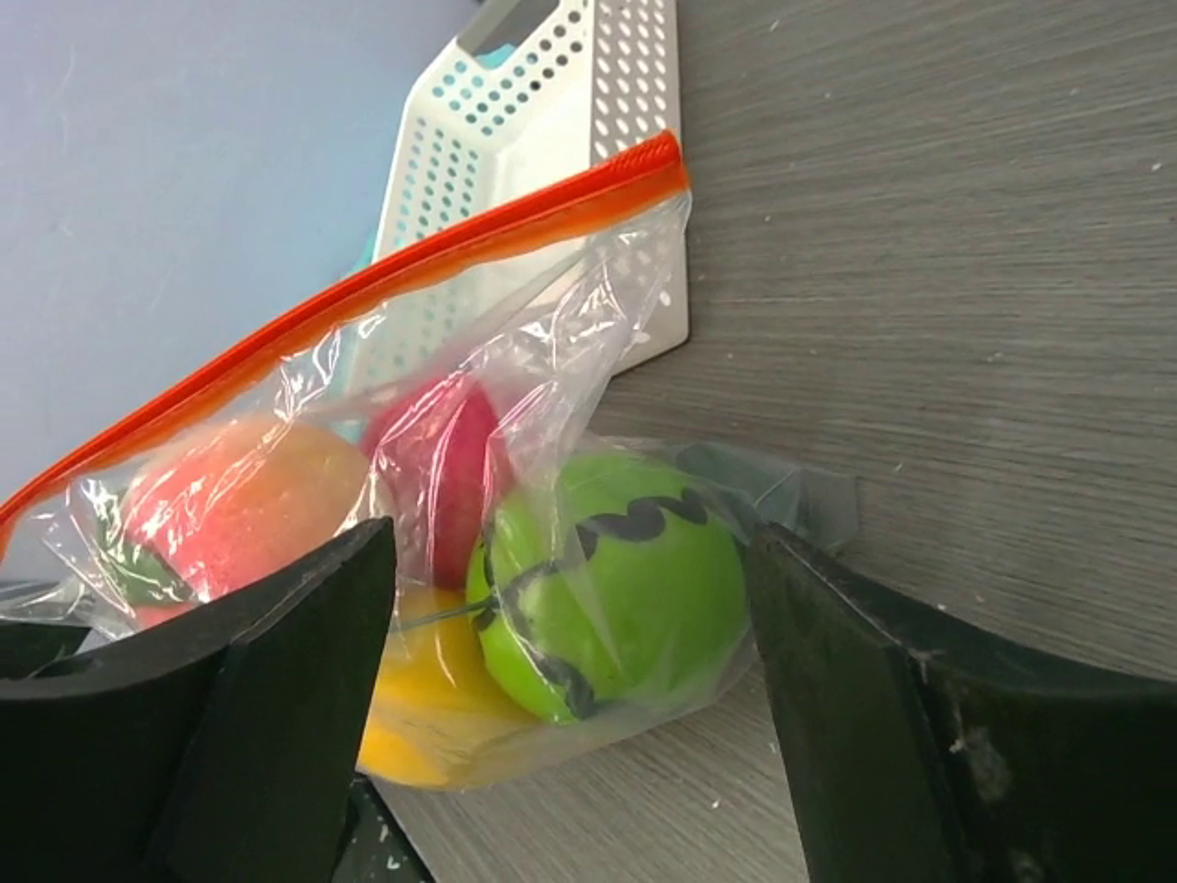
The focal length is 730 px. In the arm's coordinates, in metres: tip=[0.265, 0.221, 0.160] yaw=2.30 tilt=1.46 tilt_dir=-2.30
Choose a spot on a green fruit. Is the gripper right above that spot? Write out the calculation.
Green fruit: pixel (611, 598)
Spot straight below the gripper: (903, 659)
Offset right in the image ≈ -0.021 m
Offset up in the image ≈ 0.000 m
Image right, in the arm's axes = (cos(yaw), sin(yaw)) = (cos(2.30), sin(2.30)) = (-0.666, 0.746)
Image up, in the arm's axes = (-sin(yaw), cos(yaw)) = (-0.746, -0.666)
Move = offset right · image right + offset up · image up = -0.021 · (-0.666, 0.746) + 0.000 · (-0.746, -0.666) = (0.014, -0.016) m
Goal = tip + move = (0.265, 0.221) + (0.014, -0.016) = (0.279, 0.205) m
Distance to move = √(0.014² + (-0.016)²) = 0.021 m
Lined up (within 0.02 m)? 0.021 ≥ 0.02, so no
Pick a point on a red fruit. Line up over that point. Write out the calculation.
Red fruit: pixel (434, 446)
Spot straight below the gripper: (903, 659)
Offset right in the image ≈ -0.042 m
Offset up in the image ≈ 0.036 m
Image right, in the arm's axes = (cos(yaw), sin(yaw)) = (cos(2.30), sin(2.30)) = (-0.666, 0.746)
Image up, in the arm's axes = (-sin(yaw), cos(yaw)) = (-0.746, -0.666)
Move = offset right · image right + offset up · image up = -0.042 · (-0.666, 0.746) + 0.036 · (-0.746, -0.666) = (0.001, -0.055) m
Goal = tip + move = (0.265, 0.221) + (0.001, -0.055) = (0.266, 0.166) m
Distance to move = √(0.001² + (-0.055)²) = 0.055 m
Lined up before the move (within 0.02 m)? 0.055 ≥ 0.02, so no
